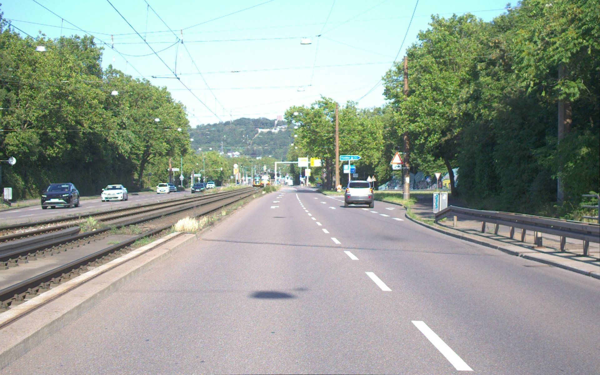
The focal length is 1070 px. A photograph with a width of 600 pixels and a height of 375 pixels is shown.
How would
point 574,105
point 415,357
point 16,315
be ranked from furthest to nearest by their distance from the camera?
point 574,105
point 16,315
point 415,357

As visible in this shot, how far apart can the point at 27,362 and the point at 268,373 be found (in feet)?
6.36

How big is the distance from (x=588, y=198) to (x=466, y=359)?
26.5 metres

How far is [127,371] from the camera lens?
8293 mm

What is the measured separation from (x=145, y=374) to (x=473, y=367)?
2.66 m

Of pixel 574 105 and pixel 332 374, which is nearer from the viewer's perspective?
pixel 332 374

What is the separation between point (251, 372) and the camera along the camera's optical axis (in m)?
8.26

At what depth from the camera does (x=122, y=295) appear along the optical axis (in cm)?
1331

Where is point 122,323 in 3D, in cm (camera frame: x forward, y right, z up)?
(1082, -178, -141)

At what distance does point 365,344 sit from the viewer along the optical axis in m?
9.83

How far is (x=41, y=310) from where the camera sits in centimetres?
1077

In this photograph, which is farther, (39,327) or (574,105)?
(574,105)

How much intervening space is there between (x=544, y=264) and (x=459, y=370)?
40.1ft

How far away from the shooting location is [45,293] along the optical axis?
13.6 meters

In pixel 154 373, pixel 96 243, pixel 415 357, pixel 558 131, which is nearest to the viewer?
pixel 154 373

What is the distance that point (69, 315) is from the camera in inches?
407

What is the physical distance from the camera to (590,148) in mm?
34219

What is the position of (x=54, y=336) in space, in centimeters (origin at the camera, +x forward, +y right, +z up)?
(956, -217, -135)

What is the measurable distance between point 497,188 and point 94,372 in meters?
47.9

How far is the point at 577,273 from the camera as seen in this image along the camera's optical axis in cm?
1821

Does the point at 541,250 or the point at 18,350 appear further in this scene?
the point at 541,250

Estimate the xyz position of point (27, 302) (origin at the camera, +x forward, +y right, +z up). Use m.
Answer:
(12.42, -3.14, -1.36)

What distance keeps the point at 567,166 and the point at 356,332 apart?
2629 centimetres
